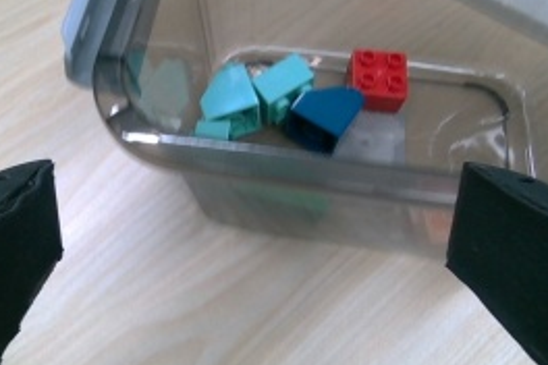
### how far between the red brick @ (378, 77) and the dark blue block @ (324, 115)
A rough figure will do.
5cm.

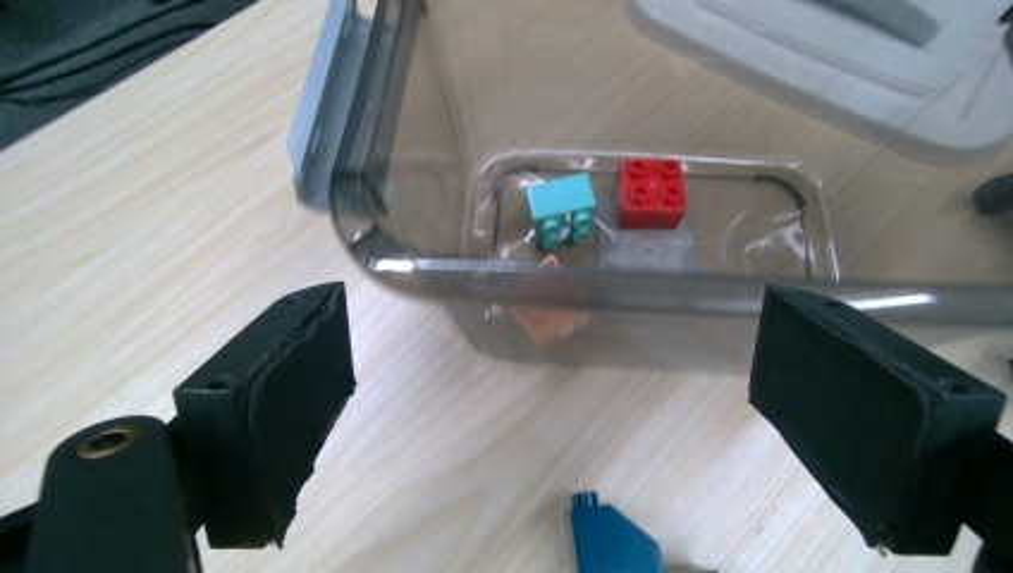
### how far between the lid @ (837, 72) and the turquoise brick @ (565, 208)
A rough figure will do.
20cm.

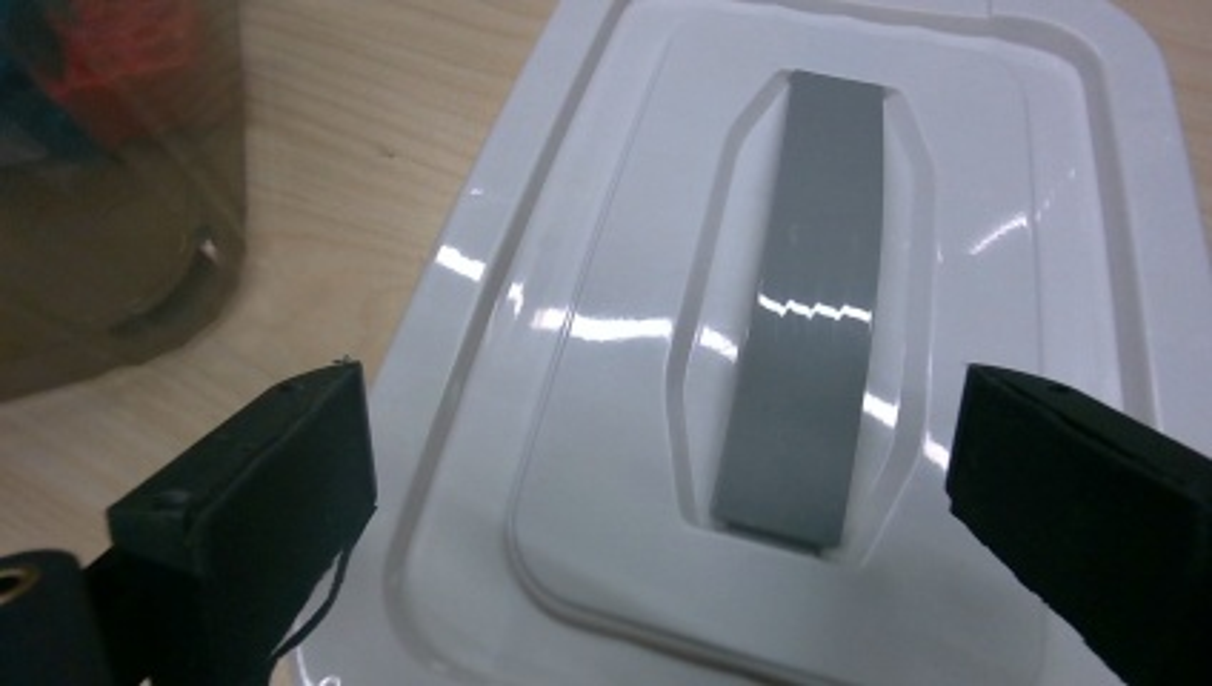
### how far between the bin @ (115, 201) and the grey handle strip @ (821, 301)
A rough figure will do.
19cm.

